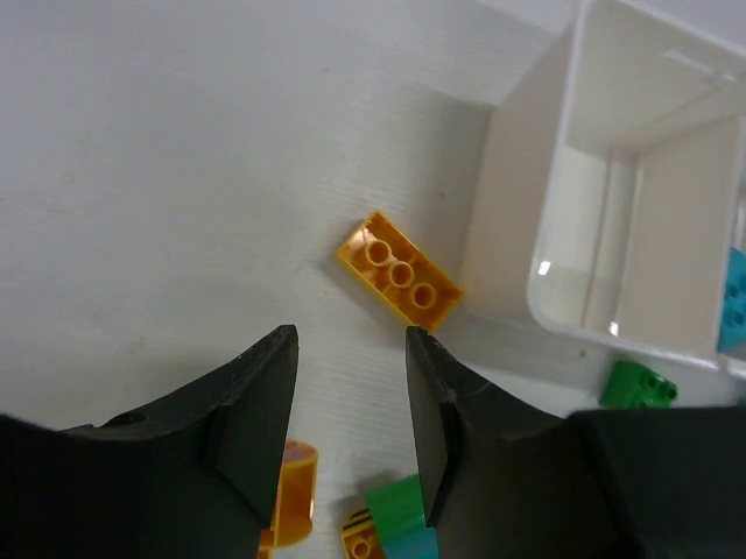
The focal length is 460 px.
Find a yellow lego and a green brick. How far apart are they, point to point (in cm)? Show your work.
Yellow lego: pixel (379, 255), depth ~ 23.1 cm
Green brick: pixel (394, 503), depth ~ 21.5 cm
Difference across the image ~ 11.9 cm
Depth difference = 23.1 - 21.5 = 1.6 cm
Straight-line distance = sqrt(difference across the image**2 + depth difference**2) = sqrt(11.9**2 + 1.6**2) = 12.0 cm
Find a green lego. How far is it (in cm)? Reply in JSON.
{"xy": [638, 387], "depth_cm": 26.7}
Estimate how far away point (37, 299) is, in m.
0.21
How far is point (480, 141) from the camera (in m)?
0.27
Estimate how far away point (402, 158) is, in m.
0.26
